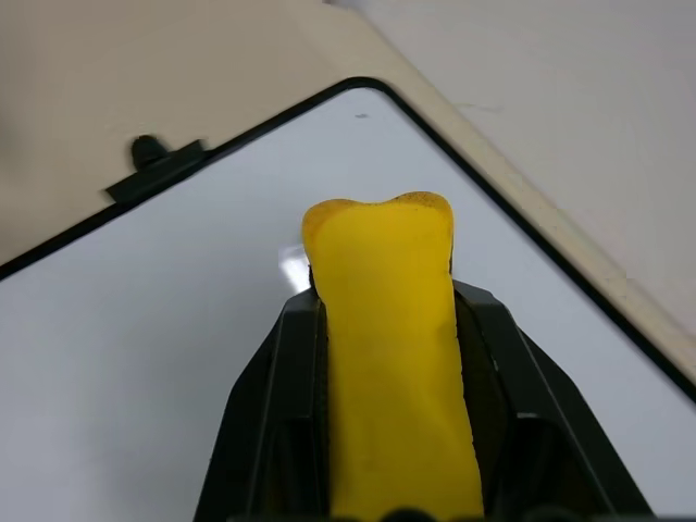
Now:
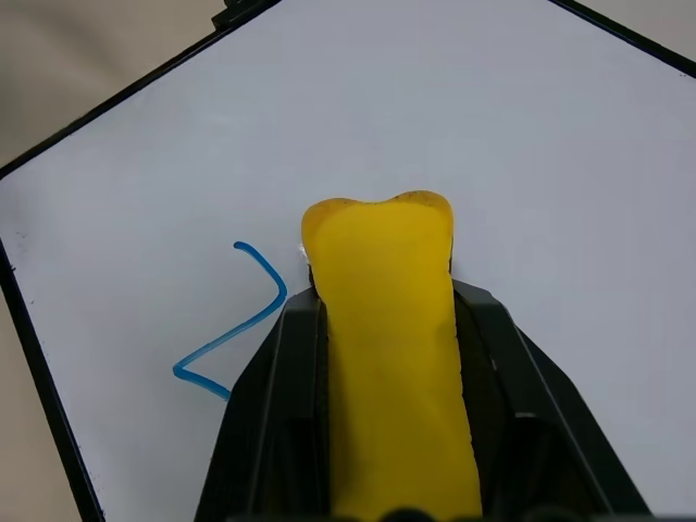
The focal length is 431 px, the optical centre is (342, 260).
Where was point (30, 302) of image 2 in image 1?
out of view
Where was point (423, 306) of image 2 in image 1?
moved
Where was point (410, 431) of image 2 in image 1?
moved
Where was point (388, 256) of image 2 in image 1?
moved
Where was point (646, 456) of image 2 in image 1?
out of view
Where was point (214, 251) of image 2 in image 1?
out of view
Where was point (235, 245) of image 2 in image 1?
out of view
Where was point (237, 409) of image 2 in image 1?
on the gripper
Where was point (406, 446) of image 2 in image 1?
moved
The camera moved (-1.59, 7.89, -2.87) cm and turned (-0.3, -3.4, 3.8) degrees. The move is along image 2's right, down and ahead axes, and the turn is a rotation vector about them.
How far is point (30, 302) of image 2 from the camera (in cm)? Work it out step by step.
Match in image 1: out of view, so can't triangulate
Depth: about 12.7 cm
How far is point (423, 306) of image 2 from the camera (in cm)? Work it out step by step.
Match in image 1: it moved, so can't triangulate
Depth: about 8.6 cm
